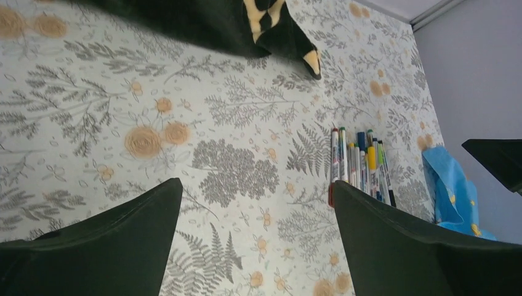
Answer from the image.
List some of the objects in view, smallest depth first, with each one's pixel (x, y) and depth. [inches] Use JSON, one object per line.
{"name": "dark green patterned cloth", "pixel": [246, 28], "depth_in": 14.2}
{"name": "marker pen", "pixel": [335, 159], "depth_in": 18.2}
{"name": "marker pen", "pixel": [343, 157], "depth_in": 18.5}
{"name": "marker pen", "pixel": [374, 190], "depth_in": 18.8}
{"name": "marker pen", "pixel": [357, 156], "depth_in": 19.1}
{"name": "marker pen", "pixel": [383, 184], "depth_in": 19.6}
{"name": "marker pen", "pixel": [361, 135], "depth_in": 19.9}
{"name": "blue cloth", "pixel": [456, 207], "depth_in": 22.3}

